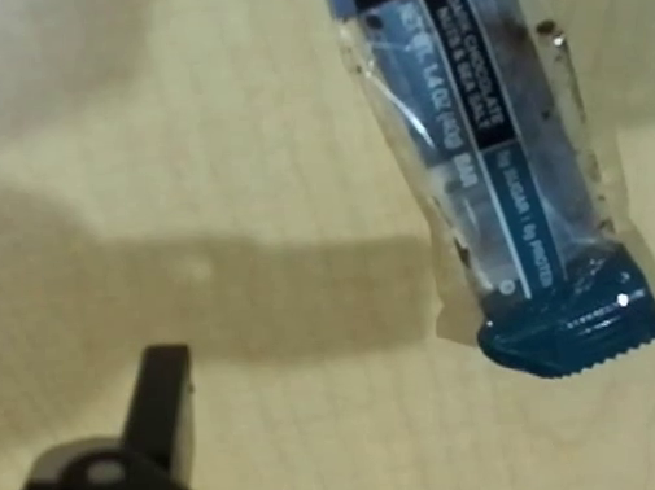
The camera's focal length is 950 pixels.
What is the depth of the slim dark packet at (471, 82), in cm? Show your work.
True size ~ 4.4 cm
Endpoints: (379, 116), (567, 48)
Apparent size = sqrt((567 - 379)**2 + (116 - 48)**2) = 200 px
Distance from the camera = focal length * true size / apparent size = 950 * 4.4 / 200 = 20.9 cm
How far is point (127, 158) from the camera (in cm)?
23.7
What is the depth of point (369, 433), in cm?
27.4
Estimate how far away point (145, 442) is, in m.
0.125
